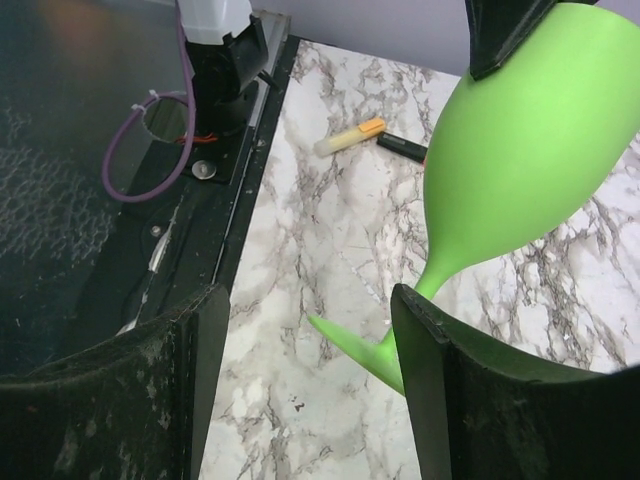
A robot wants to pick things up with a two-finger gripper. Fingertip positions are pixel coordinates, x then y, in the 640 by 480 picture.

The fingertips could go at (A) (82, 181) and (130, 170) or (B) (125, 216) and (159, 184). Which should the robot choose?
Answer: A

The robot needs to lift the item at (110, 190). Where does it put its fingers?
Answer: [[93, 181], [120, 173]]

